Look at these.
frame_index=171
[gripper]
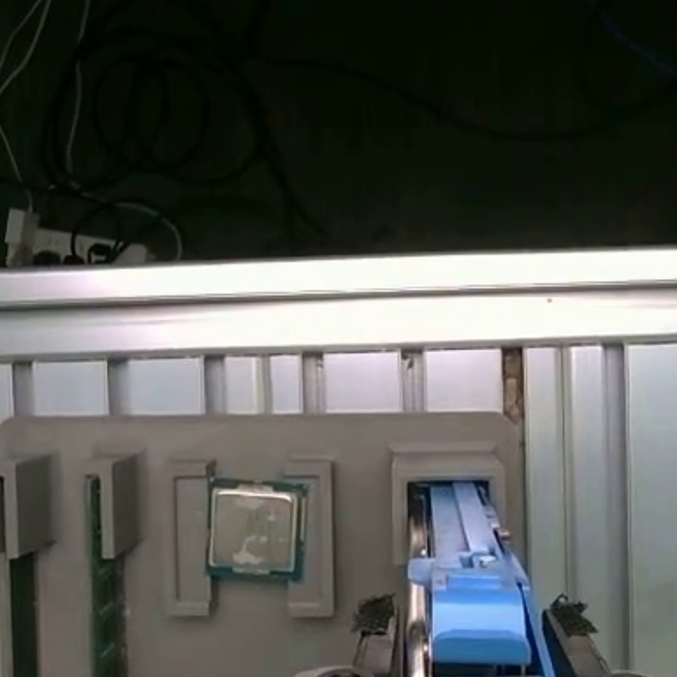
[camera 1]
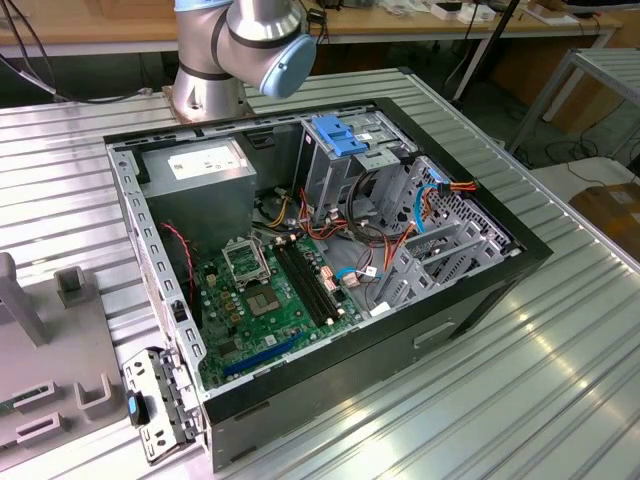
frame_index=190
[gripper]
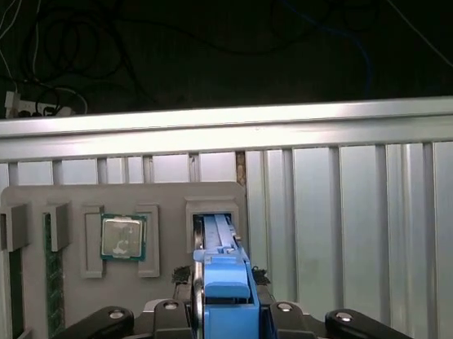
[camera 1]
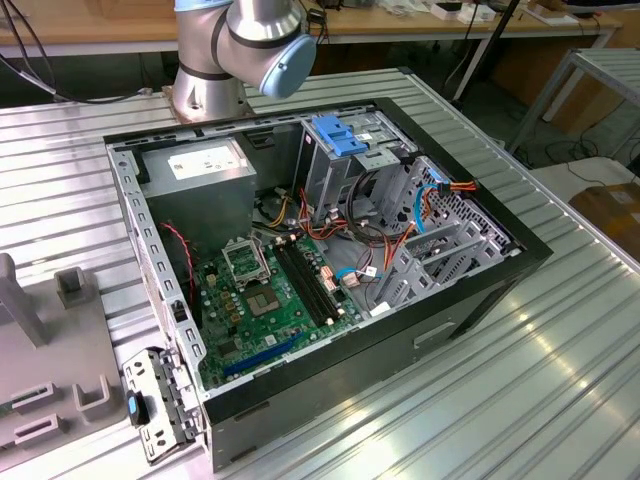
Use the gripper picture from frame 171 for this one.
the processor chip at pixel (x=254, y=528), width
About 3.5 cm.

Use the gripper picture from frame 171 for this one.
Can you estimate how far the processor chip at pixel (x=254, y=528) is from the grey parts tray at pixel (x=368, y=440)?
About 5.4 cm.

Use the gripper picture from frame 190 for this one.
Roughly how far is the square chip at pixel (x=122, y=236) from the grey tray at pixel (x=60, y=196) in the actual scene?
About 6.4 cm.

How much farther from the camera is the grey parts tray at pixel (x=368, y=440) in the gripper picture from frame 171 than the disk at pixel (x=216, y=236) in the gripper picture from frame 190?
8.9 cm.

